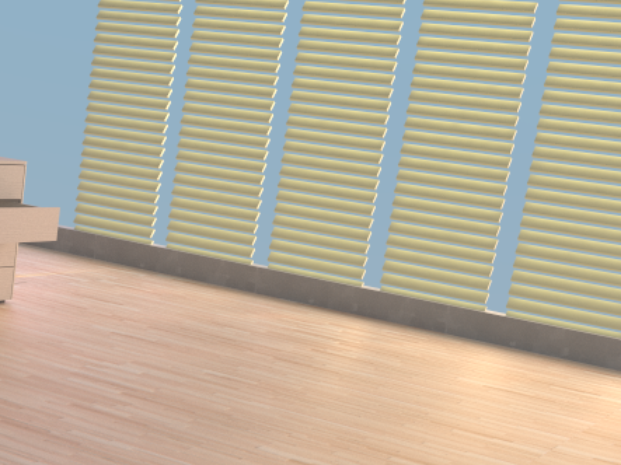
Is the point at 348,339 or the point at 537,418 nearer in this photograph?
the point at 537,418

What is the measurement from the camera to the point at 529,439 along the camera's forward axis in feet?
13.6

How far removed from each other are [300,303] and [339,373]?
1663 millimetres

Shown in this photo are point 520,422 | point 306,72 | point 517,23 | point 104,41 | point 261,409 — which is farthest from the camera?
point 104,41

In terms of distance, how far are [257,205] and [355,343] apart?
136cm

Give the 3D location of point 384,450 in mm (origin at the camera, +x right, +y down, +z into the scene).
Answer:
(219, 647, 3709)

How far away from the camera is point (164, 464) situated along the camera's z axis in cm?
322

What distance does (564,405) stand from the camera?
477cm

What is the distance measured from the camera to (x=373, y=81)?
6.24 meters

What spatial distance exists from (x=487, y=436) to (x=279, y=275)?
2.53 m

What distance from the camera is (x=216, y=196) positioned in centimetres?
666

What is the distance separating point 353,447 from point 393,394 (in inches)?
33.3

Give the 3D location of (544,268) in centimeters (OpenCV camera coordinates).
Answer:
(107, 17, 590)

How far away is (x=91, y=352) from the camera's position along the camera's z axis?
14.7 ft

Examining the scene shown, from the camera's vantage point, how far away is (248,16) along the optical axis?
6.54 meters

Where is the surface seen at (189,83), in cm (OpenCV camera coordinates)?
(-65, -80, 672)

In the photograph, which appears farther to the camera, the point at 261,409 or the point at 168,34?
the point at 168,34

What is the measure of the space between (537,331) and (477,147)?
2.96ft

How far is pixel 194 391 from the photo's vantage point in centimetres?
409

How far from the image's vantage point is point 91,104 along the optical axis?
7.02 metres

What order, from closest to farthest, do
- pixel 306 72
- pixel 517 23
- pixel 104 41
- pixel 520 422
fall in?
pixel 520 422 < pixel 517 23 < pixel 306 72 < pixel 104 41

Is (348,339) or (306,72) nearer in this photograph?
(348,339)

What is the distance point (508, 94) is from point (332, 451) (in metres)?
2.80
